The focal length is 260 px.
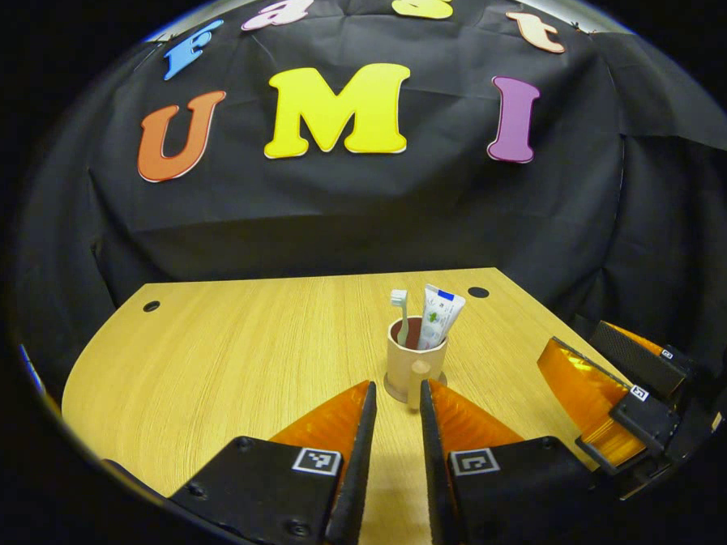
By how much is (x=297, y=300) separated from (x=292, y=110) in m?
0.505

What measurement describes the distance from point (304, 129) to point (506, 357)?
2.233 feet

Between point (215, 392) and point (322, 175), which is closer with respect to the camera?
point (215, 392)

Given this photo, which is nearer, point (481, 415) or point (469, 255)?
point (481, 415)

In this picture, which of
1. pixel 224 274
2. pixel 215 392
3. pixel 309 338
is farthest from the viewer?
pixel 224 274

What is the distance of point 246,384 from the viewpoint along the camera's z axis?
0.333 meters

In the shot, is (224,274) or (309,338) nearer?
(309,338)

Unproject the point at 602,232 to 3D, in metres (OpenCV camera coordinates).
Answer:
(0.736, -0.154, 0.543)

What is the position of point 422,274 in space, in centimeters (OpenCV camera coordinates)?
(15.4, 0.4, 66.4)

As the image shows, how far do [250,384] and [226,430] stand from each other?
0.099m

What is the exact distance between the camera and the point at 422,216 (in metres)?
0.612

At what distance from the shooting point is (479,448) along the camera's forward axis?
6.4cm

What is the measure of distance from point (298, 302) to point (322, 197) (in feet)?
0.914

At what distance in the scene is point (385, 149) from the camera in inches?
21.03

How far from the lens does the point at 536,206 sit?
598mm

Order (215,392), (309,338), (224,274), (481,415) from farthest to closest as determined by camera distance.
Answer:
(224,274), (309,338), (215,392), (481,415)

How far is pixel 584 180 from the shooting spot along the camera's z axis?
1.719 ft

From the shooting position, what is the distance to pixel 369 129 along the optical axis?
1.673ft

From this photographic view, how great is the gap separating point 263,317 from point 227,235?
271 mm

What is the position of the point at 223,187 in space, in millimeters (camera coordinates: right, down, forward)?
(-360, -240, 552)

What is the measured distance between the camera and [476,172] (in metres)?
0.562

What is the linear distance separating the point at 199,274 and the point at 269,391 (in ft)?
1.592

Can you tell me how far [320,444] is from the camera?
76 millimetres
